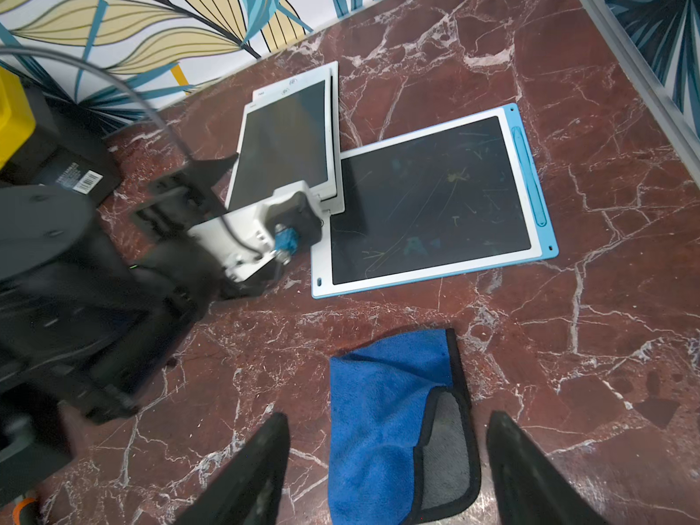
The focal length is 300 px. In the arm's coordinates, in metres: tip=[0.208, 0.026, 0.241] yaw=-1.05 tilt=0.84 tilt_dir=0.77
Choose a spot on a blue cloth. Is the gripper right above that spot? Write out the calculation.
Blue cloth: pixel (385, 376)
Where the gripper would land: (441, 391)
Offset right in the picture ≈ -0.057 m
Offset up in the picture ≈ 0.011 m
Picture right, in the arm's axes = (cos(yaw), sin(yaw)) = (cos(-1.05), sin(-1.05)) = (0.498, -0.867)
Picture up, in the arm's axes = (-sin(yaw), cos(yaw)) = (0.867, 0.498)
Move = offset right × picture right + offset up × picture up = -0.057 × (0.498, -0.867) + 0.011 × (0.867, 0.498) = (-0.019, 0.055) m
Goal = tip + move = (0.208, 0.026) + (-0.019, 0.055) = (0.189, 0.081) m
Distance to move = √((-0.019)² + 0.055²) = 0.058 m
Lined up (within 0.02 m)? 0.058 ≥ 0.02, so no
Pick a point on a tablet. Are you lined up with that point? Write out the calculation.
Tablet: pixel (446, 212)
Where the gripper would land: (441, 391)
Offset right in the picture ≈ 0.011 m
Offset up in the picture ≈ 0.185 m
Picture right, in the arm's axes = (cos(yaw), sin(yaw)) = (cos(-1.05), sin(-1.05)) = (0.498, -0.867)
Picture up, in the arm's axes = (-sin(yaw), cos(yaw)) = (0.867, 0.498)
Move = offset right × picture right + offset up × picture up = 0.011 × (0.498, -0.867) + 0.185 × (0.867, 0.498) = (0.166, 0.083) m
Goal = tip + move = (0.208, 0.026) + (0.166, 0.083) = (0.374, 0.109) m
Distance to move = √(0.166² + 0.083²) = 0.186 m
Lined up (within 0.02 m)? 0.186 ≥ 0.02, so no
